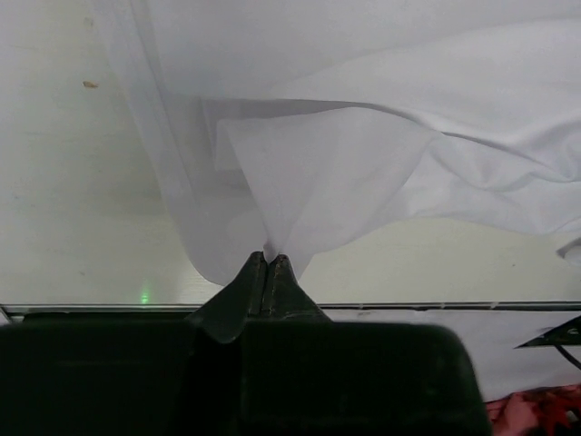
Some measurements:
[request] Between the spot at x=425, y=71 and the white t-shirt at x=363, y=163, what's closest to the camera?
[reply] The spot at x=425, y=71
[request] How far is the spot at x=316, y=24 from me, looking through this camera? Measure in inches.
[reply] Approx. 6.4 inches
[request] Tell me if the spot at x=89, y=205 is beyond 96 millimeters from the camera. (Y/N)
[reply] Y
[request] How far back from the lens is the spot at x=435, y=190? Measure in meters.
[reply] Approx. 0.246 meters
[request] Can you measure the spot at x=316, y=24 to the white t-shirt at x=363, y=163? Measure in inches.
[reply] Approx. 3.5 inches
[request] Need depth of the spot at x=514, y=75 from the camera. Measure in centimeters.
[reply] Approx. 19.3 centimeters
